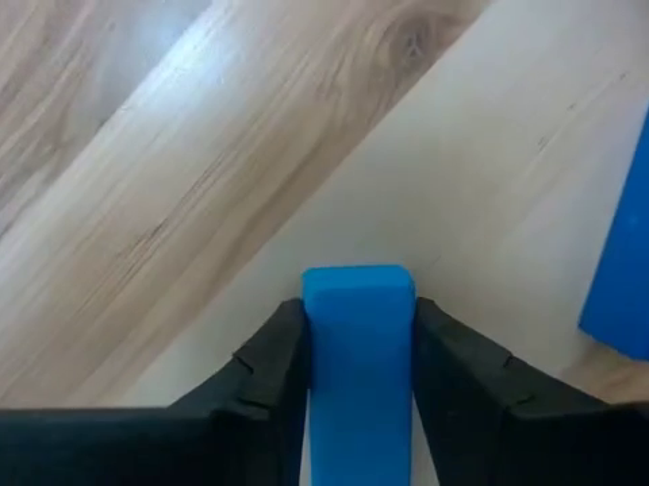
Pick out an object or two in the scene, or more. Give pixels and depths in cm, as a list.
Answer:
- small blue block (356,290): 9.3 cm

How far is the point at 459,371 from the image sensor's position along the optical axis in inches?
2.87

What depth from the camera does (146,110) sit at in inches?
3.57

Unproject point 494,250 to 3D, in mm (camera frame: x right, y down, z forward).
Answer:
(42, 2, 110)

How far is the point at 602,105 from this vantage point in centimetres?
10.6

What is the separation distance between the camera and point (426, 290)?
10.9cm

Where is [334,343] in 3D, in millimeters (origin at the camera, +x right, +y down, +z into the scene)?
(2, 22, 94)

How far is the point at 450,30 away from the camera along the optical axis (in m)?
0.097

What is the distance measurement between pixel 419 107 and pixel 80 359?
97 millimetres

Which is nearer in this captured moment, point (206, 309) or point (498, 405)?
point (498, 405)

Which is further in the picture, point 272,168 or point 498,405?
point 272,168

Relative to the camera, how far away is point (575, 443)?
46mm

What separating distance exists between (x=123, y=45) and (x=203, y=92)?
0.058ft

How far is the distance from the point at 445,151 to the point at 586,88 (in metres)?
0.037

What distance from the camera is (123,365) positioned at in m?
0.102

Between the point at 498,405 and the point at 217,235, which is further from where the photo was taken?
the point at 217,235

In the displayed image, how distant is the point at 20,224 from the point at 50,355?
3.1 centimetres

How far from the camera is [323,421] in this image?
3.78 inches
